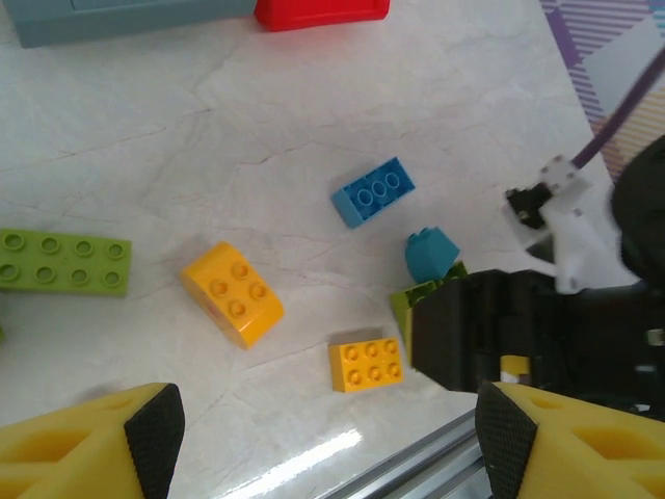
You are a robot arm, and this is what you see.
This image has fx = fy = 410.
Question: If the centre marker had to be moved to sit on the long green brick seen at column 62, row 262, should the marker go left or right?
Answer: left

Question: Taking horizontal pixel position as a number rising toward the right, does the smaller yellow brick seen at column 367, row 363 score lower than the slanted yellow brick seen at column 232, row 292?
Answer: no

Question: Compared with panning right, does panning the camera left carry less or more chance of the slanted yellow brick seen at column 232, row 292 blocking the middle of the view?
Answer: more

Question: Which way could the blue brick seen at column 374, row 190 slide in the image and risk hitting the long green brick seen at column 62, row 262, left or right?
Answer: left

